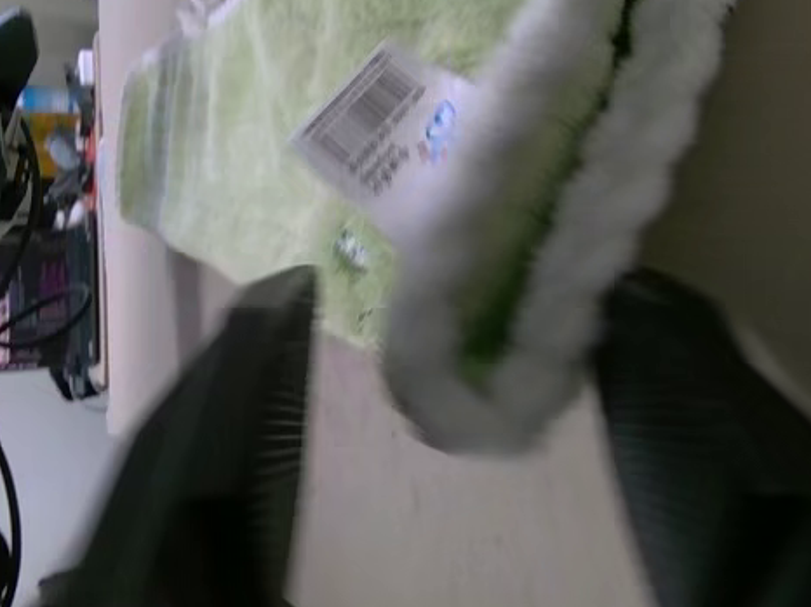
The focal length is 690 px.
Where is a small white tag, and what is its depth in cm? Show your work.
Location: (382, 138)
Edge pixels: (343, 194), (452, 75)
Size in pixels = √((452 - 343)² + (194 - 75)²) = 161 px
True size ≈ 3.2 cm
Depth = focal length × true size / size in pixels = 690 × 3.2 / 161 = 13.7 cm
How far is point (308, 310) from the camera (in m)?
0.090
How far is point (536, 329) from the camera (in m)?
0.081
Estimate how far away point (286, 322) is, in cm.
8.1
